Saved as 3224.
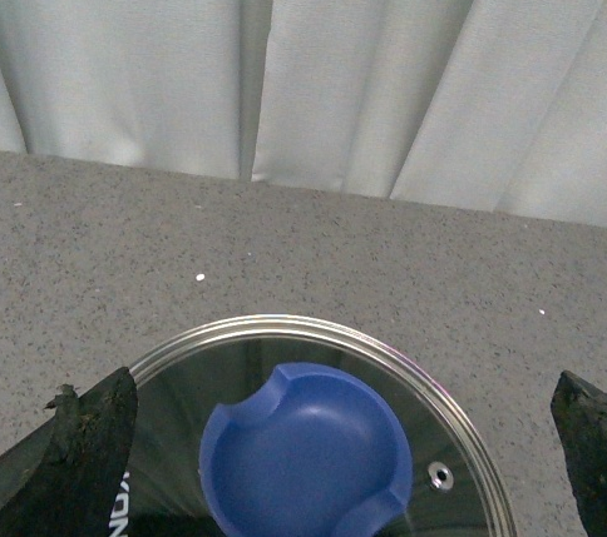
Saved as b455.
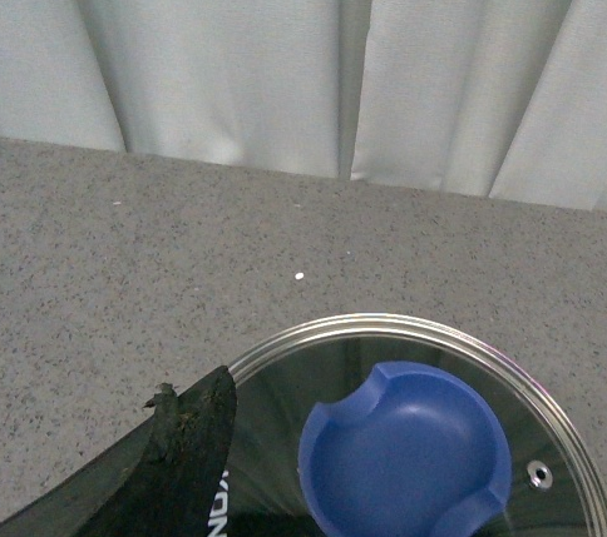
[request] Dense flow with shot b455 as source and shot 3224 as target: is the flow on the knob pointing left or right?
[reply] Left.
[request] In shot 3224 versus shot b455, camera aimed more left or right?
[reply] Right.
